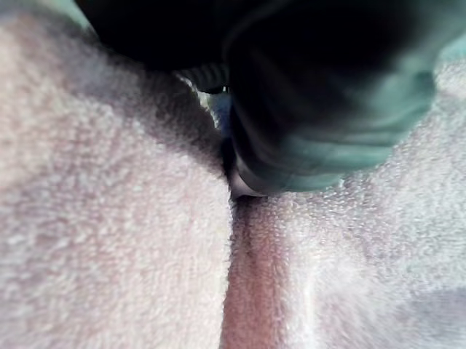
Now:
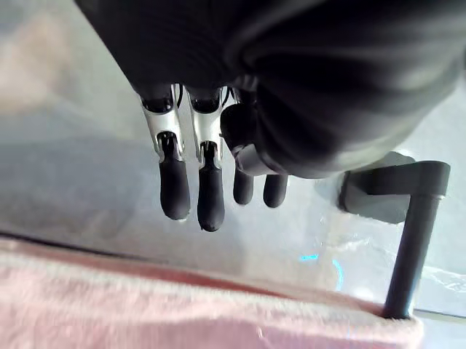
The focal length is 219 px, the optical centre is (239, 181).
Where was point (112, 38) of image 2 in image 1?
on the gripper
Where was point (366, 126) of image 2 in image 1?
moved
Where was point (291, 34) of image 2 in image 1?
on the gripper
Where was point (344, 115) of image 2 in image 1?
on the gripper
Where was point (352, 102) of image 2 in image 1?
on the gripper
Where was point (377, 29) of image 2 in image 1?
on the gripper
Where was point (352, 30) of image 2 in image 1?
on the gripper
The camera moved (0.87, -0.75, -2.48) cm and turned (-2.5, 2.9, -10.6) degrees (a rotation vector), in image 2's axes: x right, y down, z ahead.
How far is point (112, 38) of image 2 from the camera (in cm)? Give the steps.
Match in image 1: it moves with the camera, so can't triangulate
Estimated depth ≈ 6.5 cm
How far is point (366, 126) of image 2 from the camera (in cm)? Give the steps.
Match in image 1: it moved, so can't triangulate
Estimated depth ≈ 4.8 cm
